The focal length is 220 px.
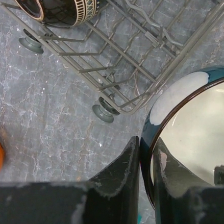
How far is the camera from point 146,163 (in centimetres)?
10.0

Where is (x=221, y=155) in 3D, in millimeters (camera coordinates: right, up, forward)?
(86, -34, 161)

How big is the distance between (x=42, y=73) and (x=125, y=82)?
143 millimetres

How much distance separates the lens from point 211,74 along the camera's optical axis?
10.8 cm

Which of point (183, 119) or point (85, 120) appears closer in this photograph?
point (183, 119)

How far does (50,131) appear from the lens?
1.325 ft

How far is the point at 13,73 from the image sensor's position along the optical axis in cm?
40.6

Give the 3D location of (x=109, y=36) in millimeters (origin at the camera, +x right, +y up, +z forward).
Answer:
(-3, 107, 320)

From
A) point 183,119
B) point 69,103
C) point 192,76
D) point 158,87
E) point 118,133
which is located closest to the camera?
point 192,76

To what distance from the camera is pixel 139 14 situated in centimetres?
29.3

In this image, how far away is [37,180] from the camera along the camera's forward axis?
446 millimetres

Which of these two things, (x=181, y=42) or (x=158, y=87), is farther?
(x=158, y=87)

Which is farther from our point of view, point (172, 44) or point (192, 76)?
point (172, 44)

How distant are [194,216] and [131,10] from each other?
12.14 inches

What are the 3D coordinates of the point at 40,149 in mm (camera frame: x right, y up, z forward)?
(-126, -67, 424)

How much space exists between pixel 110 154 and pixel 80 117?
7.8cm

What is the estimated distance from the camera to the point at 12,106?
425 mm

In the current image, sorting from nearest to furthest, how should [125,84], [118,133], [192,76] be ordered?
[192,76] → [125,84] → [118,133]

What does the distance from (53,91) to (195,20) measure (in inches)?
9.58

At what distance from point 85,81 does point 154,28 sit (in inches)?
4.82

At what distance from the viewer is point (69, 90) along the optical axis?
0.37 metres

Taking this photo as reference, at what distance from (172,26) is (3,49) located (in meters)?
0.28

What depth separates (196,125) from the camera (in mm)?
159
